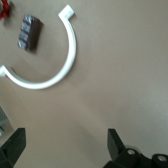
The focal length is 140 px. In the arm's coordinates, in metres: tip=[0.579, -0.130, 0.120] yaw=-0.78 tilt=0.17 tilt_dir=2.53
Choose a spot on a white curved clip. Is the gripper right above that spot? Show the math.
White curved clip: pixel (63, 71)
Spot straight below the gripper: (80, 106)
Error right in the picture ≈ -0.029 m
Error up in the picture ≈ 0.073 m
Picture right, in the arm's axes = (cos(yaw), sin(yaw)) = (cos(-0.78), sin(-0.78)) = (0.711, -0.703)
Picture up, in the arm's axes = (-sin(yaw), cos(yaw)) = (0.703, 0.711)
Move = error right · picture right + error up · picture up = -0.029 · (0.711, -0.703) + 0.073 · (0.703, 0.711) = (0.031, 0.072) m
Goal = tip + move = (0.579, -0.130) + (0.031, 0.072) = (0.610, -0.058) m
Length of the move = √(0.031² + 0.072²) = 0.078 m
Lined up (within 0.02 m)? 0.078 ≥ 0.02, so no
